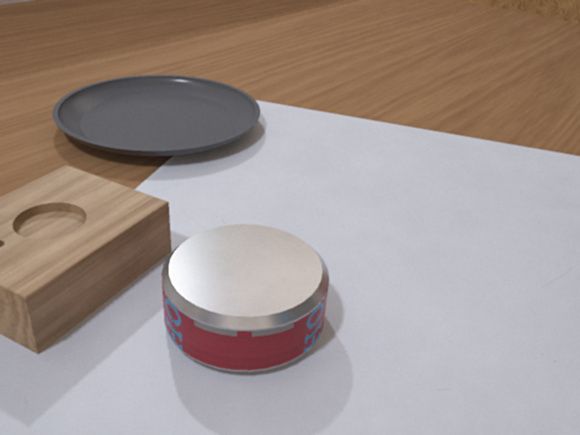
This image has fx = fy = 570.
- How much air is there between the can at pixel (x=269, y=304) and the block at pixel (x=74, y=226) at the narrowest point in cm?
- ~3 centimetres.
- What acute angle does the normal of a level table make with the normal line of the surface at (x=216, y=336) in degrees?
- ~90 deg.
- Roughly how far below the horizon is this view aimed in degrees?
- ~32 deg.
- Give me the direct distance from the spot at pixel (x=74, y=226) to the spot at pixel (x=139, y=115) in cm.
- ~23 centimetres.
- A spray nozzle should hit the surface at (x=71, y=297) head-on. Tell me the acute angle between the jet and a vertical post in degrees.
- ~90 deg.
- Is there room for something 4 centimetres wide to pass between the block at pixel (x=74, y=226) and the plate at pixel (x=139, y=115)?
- Yes.
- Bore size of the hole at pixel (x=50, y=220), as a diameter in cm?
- ~4 centimetres.
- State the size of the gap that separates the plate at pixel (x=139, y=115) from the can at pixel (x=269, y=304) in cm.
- ~14 centimetres.
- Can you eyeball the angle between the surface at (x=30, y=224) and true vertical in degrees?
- ~89 deg.
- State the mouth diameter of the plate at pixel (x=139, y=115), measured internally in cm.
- ~17 centimetres.
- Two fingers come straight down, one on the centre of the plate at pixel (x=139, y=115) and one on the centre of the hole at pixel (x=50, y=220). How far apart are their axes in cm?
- ~22 centimetres.
